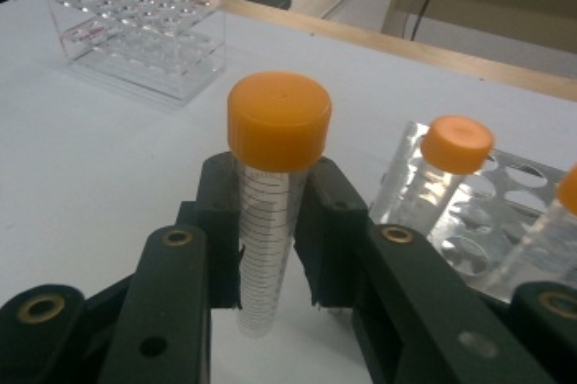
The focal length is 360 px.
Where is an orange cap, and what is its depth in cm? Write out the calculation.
Location: (457, 140)
Edges: (429, 130), (485, 158)
Size in the image = √((485 − 429)² + (158 − 130)²) = 63 px
True size ≈ 2.0 cm
Depth = focal length × true size / size in the image = 360 × 2.0 / 63 = 11.4 cm
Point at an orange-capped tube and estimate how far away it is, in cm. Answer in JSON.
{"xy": [277, 99], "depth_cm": 6.3}
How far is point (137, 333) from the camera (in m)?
0.051
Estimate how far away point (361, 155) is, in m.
0.304
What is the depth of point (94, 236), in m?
0.239
